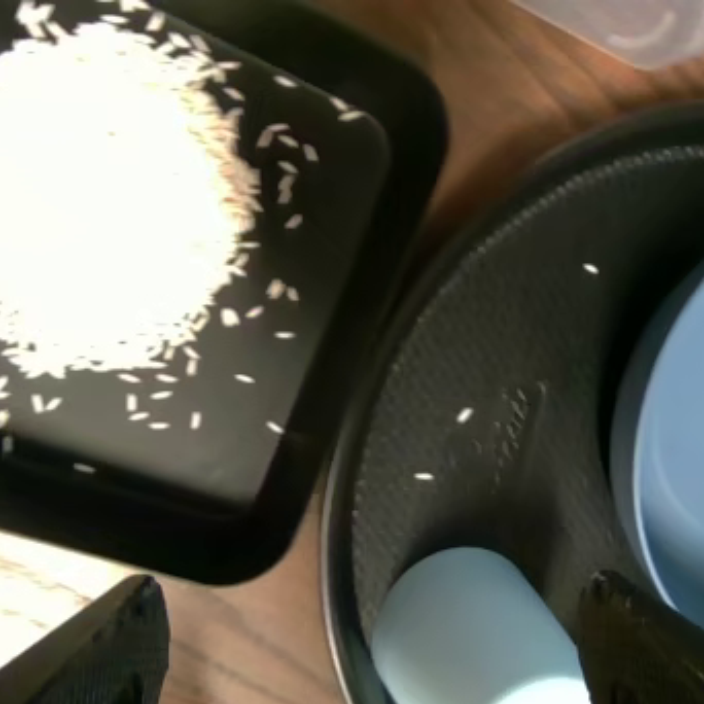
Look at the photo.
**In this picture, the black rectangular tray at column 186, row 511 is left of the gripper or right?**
left

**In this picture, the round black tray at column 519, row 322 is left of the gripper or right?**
right

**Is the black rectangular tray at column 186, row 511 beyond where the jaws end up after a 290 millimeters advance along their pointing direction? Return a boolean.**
False

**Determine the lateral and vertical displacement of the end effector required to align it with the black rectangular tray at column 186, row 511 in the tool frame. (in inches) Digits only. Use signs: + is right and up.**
(-2.8, -3.5)

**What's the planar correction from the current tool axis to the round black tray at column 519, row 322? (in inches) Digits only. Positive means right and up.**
(2.4, -1.2)

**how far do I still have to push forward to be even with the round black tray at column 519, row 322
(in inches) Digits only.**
7.4

